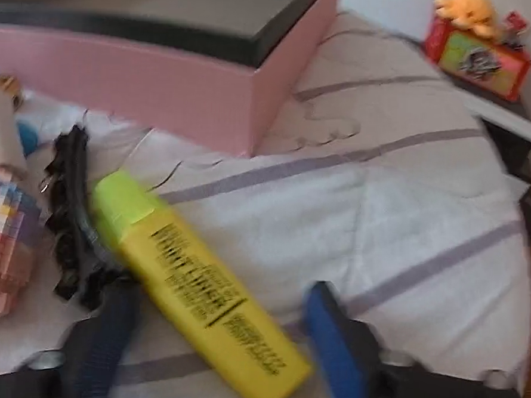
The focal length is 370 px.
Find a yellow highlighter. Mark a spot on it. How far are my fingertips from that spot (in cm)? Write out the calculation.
Where the fingertips would meet: pixel (221, 298), depth ≈ 12.9 cm
Yellow highlighter: pixel (197, 293), depth ≈ 10.5 cm
Ahead = object depth − fingertip depth = 10.5 − 12.9 = -2.4 cm
Right of the fingertips ≈ -0.7 cm
Down from the fingertips ≈ -0.8 cm
Straight-line distance = √(ahead² + right² + down²) = √((-2.4)² + (-0.7)² + (-0.8)²) = 2.6 cm
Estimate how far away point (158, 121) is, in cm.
17.9
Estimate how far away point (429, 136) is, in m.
0.186
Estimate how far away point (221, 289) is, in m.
0.106
